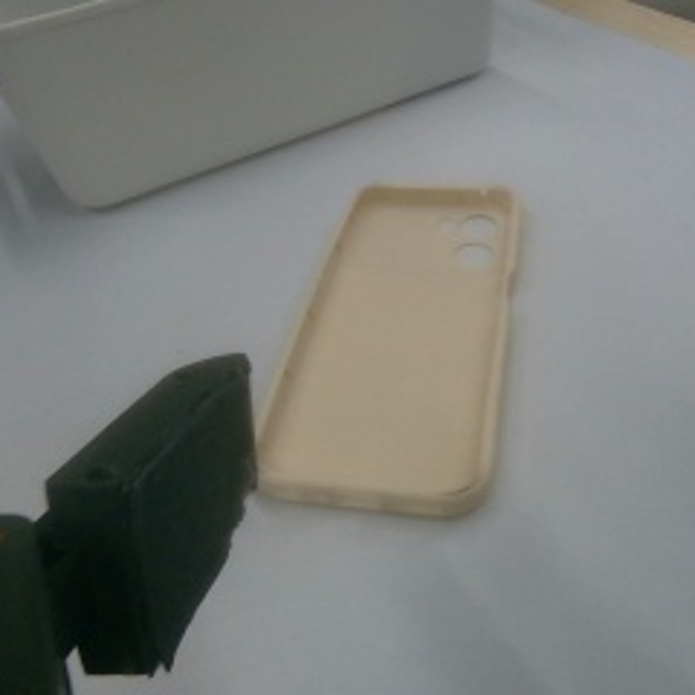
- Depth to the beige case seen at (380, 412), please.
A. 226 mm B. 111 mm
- A
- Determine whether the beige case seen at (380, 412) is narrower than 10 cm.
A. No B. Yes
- B
